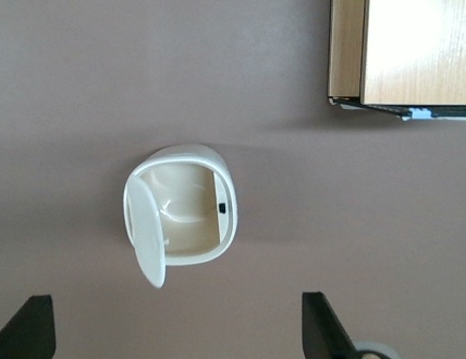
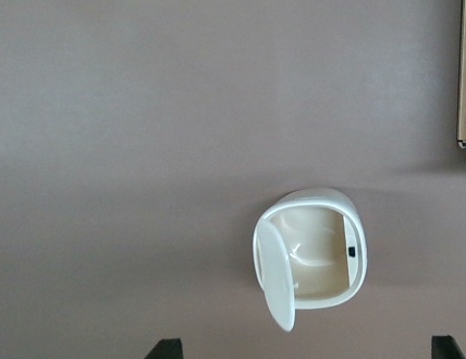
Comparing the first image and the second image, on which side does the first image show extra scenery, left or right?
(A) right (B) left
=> (A)
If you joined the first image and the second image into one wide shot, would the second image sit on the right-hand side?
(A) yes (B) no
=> (B)
